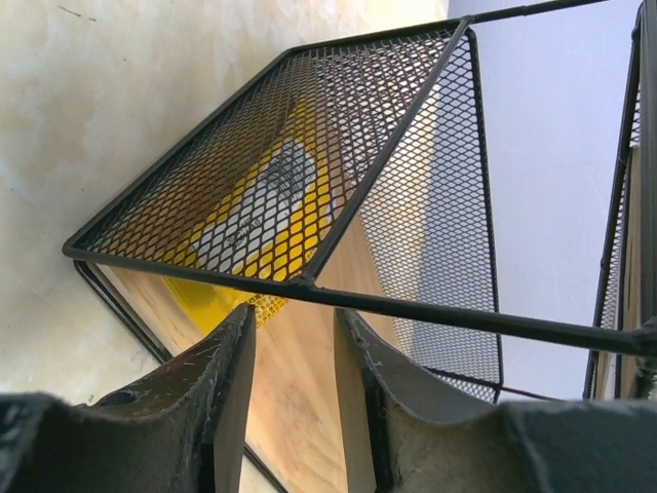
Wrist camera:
Camera-to-point at x=357, y=225 range?
Answer:
Around 0.296 m.
What depth does the camera see the point at x=562, y=42 at?
Answer:
Around 0.462 m.
What's the depth to the point at x=191, y=289?
Answer:
Around 0.167 m.
Looking at this photo, is the point at x=158, y=335 farther from the camera than the point at x=501, y=91? Return a boolean.
Answer:
False
